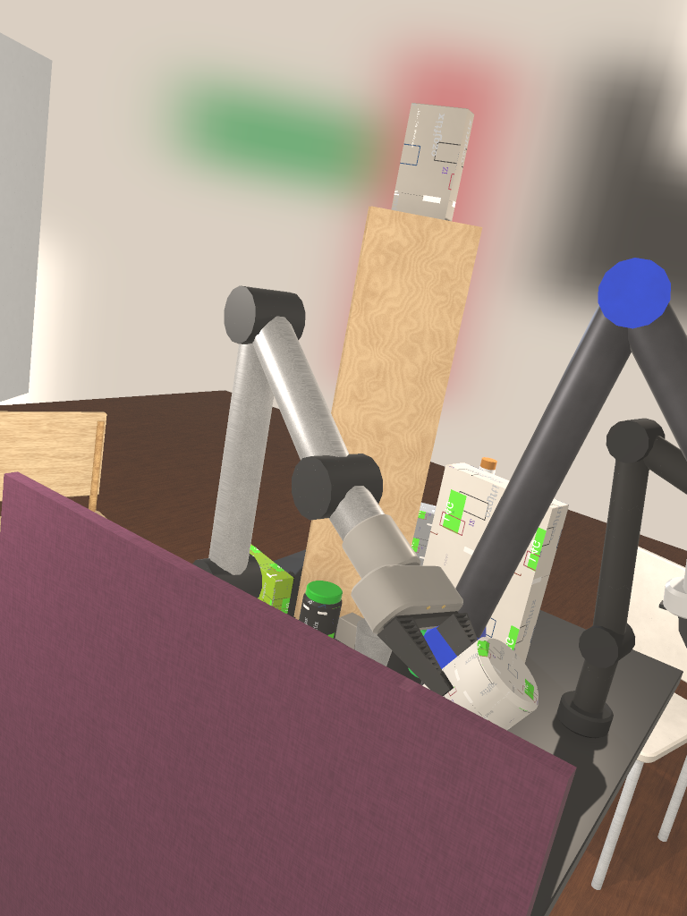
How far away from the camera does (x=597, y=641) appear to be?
3.720ft

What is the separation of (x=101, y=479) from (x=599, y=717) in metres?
3.89

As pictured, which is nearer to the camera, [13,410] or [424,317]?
[424,317]

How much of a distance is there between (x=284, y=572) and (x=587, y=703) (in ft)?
1.76

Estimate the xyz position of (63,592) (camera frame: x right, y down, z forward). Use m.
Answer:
(-0.359, 0.172, 0.964)

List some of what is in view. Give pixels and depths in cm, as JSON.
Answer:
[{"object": "jar", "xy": [322, 606], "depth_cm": 125.1}]

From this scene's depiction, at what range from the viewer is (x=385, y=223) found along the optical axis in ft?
3.83

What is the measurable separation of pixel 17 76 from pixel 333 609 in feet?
17.29

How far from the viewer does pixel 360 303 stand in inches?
47.33

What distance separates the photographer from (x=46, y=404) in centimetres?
591.5

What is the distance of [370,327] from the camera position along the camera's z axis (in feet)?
3.97

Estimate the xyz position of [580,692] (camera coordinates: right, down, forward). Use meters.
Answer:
(0.368, 0.365, 1.173)

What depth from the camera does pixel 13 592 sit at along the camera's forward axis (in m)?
1.03

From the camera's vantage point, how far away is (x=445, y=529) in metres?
1.30

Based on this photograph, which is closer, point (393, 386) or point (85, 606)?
point (85, 606)

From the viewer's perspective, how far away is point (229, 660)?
31.70 inches

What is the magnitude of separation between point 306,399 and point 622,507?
1.655 ft

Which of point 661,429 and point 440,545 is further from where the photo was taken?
point 440,545
